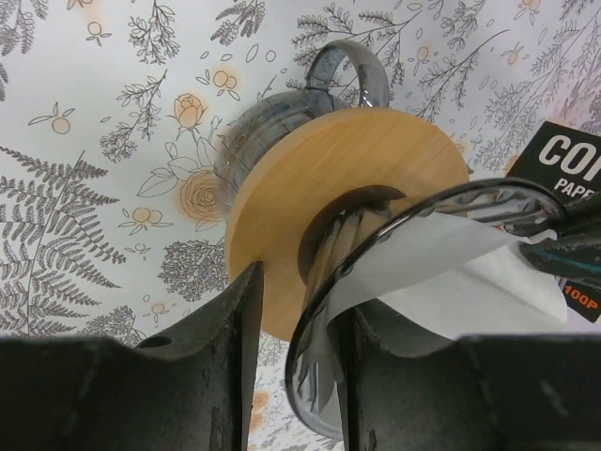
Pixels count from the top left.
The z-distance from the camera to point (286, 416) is 42.9 cm.
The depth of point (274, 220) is 14.1 cm.
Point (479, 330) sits 12.7 cm from the camera.
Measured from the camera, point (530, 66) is 29.7 cm away.
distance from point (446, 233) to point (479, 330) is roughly 4.6 cm
